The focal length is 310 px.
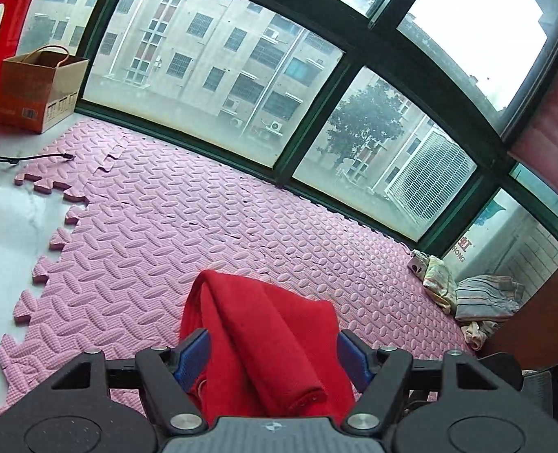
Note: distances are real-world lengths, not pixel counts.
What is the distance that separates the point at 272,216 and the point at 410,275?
1.419ft

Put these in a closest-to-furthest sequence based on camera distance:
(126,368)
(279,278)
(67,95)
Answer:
1. (126,368)
2. (279,278)
3. (67,95)

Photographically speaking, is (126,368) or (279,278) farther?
(279,278)

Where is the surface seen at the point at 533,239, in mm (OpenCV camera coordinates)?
(1233, 18, 1083)

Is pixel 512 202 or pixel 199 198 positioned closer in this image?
pixel 199 198

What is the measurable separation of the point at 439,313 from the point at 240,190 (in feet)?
1.903

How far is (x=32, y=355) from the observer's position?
0.177 m

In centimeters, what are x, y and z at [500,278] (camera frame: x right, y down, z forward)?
(67.0, 13.4, 72.8)

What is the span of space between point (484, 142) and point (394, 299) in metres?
0.627

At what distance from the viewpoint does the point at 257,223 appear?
22.22 inches

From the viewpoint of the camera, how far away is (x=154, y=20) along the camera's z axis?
1.807 feet

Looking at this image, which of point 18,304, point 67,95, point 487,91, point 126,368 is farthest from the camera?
point 487,91

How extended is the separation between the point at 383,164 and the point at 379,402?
0.880 m

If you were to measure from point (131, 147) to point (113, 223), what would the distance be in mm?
262

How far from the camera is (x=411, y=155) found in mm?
851

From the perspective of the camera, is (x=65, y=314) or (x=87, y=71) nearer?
(x=65, y=314)

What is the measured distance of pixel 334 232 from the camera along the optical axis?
2.354ft

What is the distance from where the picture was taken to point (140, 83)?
0.634 m

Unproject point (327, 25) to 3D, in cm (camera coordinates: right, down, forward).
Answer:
(11.2, -47.4, 58.8)

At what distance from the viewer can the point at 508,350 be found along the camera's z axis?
541 mm

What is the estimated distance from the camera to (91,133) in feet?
1.712

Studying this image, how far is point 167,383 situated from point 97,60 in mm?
795

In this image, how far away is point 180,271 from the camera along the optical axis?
0.364 m
